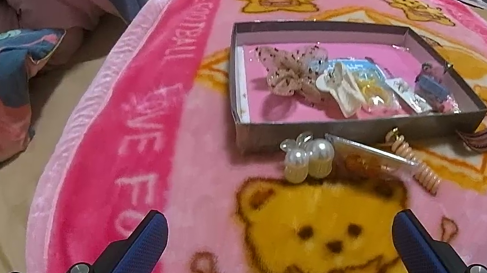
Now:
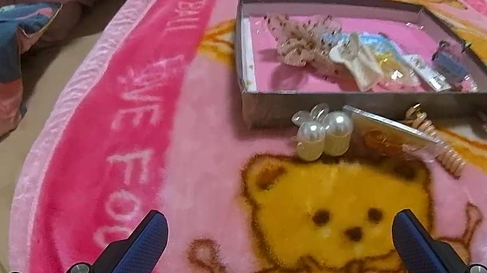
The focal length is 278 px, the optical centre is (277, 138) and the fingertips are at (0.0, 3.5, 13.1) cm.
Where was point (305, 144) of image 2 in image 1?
[292, 168]
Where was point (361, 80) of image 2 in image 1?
[345, 106]
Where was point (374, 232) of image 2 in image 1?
[354, 245]
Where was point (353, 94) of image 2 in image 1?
[336, 123]
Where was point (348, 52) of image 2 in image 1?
[333, 81]
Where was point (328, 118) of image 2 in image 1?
[312, 145]
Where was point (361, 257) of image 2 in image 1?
[341, 267]
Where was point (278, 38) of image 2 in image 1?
[269, 68]
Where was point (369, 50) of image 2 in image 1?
[353, 77]
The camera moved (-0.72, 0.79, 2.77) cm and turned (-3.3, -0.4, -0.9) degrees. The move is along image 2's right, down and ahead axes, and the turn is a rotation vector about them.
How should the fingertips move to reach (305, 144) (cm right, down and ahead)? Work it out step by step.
Same point in image 1: (292, 168)
Lens distortion: too large to triangulate
Depth by eye ≈ 19.8 cm
Right of the camera = (x - centre x) · depth / focal length = (305 - 277) · 19.8 / 278 = 2.0 cm
Down from the camera = (y - centre y) · depth / focal length = (144 - 138) · 19.8 / 278 = 0.4 cm
From the fingertips = (right, down, depth) - fingertips = (2.0, 0.4, 19.8) - (0.0, 3.5, 13.1) = (2.0, -3.1, 6.7) cm
Would the fingertips close on that exact spot? no
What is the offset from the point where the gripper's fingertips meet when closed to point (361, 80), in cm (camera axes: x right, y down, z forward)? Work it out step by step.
Same point in image 1: (345, 106)
Lens distortion: too large to triangulate
Depth by eye ≈ 25.6 cm
Right of the camera ≈ 8.1 cm
Down from the camera ≈ -5.6 cm
From the fingertips = (right, down, depth) - fingertips = (8.1, -5.6, 25.6) - (0.0, 3.5, 13.1) = (8.1, -9.1, 12.5) cm
Would the fingertips close on that exact spot? no
